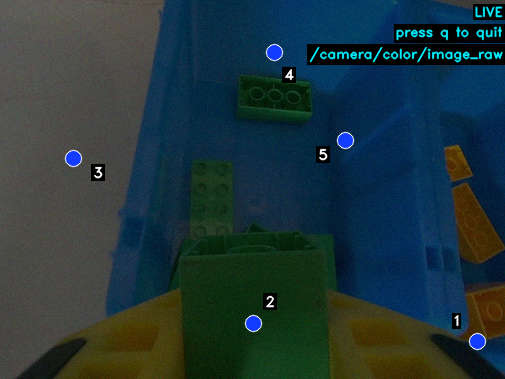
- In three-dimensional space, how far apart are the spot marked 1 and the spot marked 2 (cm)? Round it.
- The actual distance between the spot marked 1 and the spot marked 2 is close to 23 cm.
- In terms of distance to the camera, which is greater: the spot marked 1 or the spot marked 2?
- Depth comparison of the spot marked 1 and the spot marked 2: the farther is the spot marked 1.
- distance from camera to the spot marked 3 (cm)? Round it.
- From the lens, the spot marked 3 is about 24 cm away.
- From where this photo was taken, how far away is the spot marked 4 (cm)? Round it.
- The depth of the spot marked 4 is 24 cm.
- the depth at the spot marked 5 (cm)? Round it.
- The spot marked 5 is at a depth of 25 cm.
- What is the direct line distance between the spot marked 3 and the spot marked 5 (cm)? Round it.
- Measured in 3D, the distance from the spot marked 3 to the spot marked 5 is 22 cm.
